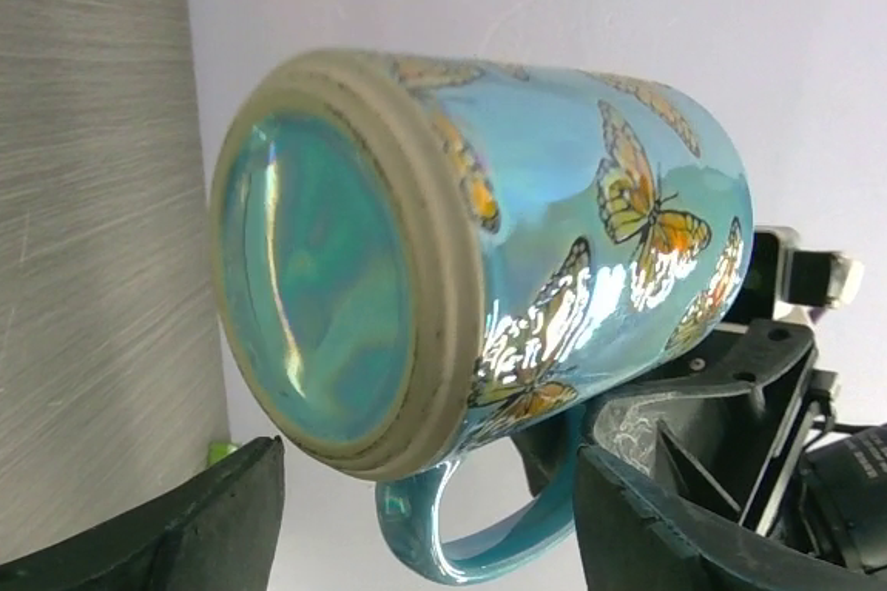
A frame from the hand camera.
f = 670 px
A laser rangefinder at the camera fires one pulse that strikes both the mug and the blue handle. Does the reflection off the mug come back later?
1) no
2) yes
1
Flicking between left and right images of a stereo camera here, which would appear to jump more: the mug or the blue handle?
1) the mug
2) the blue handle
1
